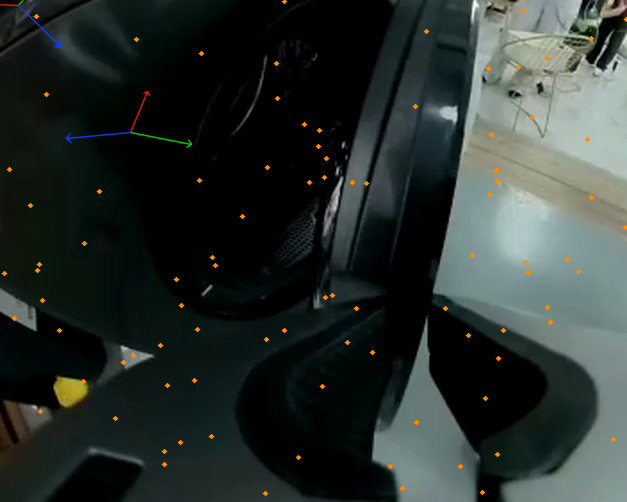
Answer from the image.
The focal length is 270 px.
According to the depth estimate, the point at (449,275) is 0.697 m from the camera.
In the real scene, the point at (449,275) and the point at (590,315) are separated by 0.459 m, point to point.
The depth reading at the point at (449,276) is 0.694 m.
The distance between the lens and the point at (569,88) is 1.353 m.
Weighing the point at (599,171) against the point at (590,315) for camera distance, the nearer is the point at (590,315).
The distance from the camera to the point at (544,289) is 0.607 m.
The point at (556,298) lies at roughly 0.587 m from the camera.
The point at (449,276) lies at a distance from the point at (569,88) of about 2.462 m.
